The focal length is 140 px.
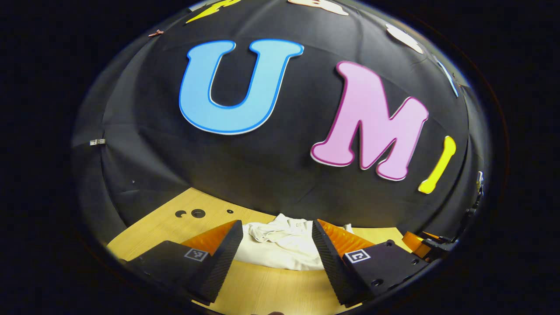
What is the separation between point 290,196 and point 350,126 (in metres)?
0.288

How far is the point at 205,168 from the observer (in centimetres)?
41.1

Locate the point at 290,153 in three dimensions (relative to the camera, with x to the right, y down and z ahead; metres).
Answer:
(0.028, -0.021, 0.345)

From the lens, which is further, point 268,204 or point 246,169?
point 268,204

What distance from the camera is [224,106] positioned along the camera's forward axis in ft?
0.986

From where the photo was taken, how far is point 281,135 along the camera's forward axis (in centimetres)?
32.6

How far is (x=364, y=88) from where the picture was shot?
0.806ft

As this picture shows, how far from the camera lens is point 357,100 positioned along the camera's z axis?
26.1 centimetres

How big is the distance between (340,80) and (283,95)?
14.2cm

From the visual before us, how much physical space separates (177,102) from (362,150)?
546mm

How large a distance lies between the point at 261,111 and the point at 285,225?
43.9 cm

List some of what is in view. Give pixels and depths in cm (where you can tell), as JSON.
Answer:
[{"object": "wooden table", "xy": [166, 227]}, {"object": "cream-white garment", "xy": [282, 245], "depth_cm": 37.4}]

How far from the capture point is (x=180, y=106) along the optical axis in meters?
0.304

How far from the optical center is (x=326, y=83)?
260 mm

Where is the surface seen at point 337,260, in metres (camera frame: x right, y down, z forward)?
(0.038, 0.075, 0.065)

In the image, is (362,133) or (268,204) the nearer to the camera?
(362,133)

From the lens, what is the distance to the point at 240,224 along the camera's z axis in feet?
0.432

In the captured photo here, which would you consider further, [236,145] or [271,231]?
[271,231]
